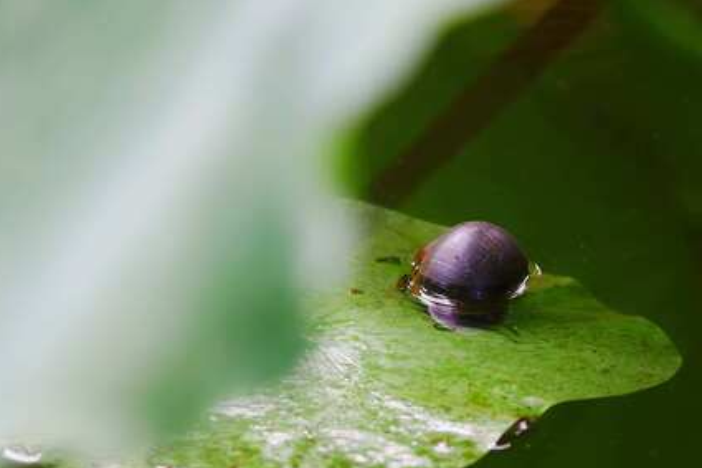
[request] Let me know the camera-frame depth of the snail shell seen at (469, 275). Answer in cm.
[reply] Maybe 47.2 centimeters.
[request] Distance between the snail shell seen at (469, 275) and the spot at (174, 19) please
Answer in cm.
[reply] About 26.2 centimeters.
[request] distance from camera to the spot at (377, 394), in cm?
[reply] Roughly 42.3 centimeters.
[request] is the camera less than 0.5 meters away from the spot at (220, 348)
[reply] yes
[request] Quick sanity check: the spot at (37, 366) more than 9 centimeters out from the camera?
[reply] yes
